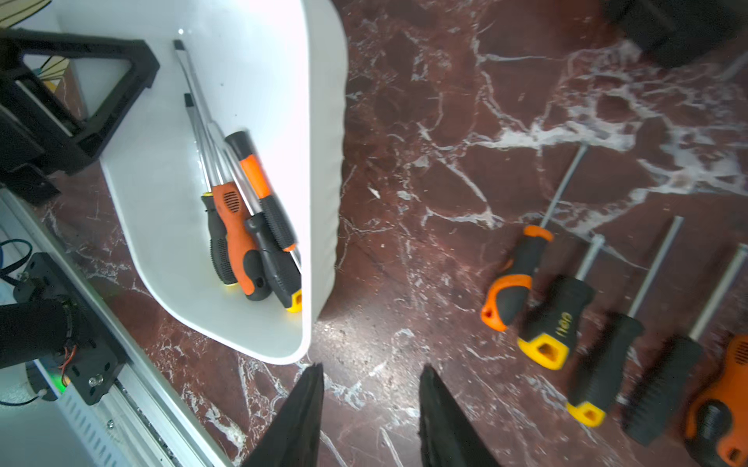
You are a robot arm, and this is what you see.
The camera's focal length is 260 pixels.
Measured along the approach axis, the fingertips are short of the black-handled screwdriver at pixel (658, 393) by 5.2 cm.
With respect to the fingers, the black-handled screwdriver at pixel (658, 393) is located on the right.
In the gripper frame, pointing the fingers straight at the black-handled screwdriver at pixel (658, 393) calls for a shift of 19.6 cm to the right and 8.4 cm down.
